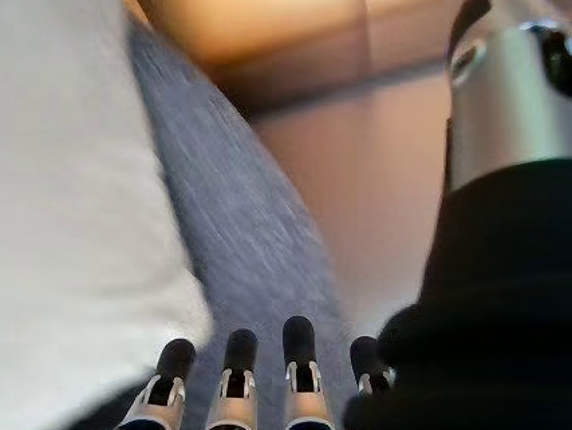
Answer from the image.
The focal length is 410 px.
Operator: How far back from the lens is point 27,153? I need it in inches.
Robot: roughly 8.8 inches
Operator: please estimate depth for point 259,102
I need it in inches.
Robot: roughly 41.9 inches
Operator: How far from the camera would you say point 257,99 is? I need it in inches.
Robot: roughly 41.6 inches
Operator: How far away from the viewer does point 7,66 sit? I need it in inches.
Robot: roughly 8.2 inches
Operator: What is the distance between point 225,34 and point 259,102, measured point to point? I need it in inches.
Robot: roughly 7.4 inches
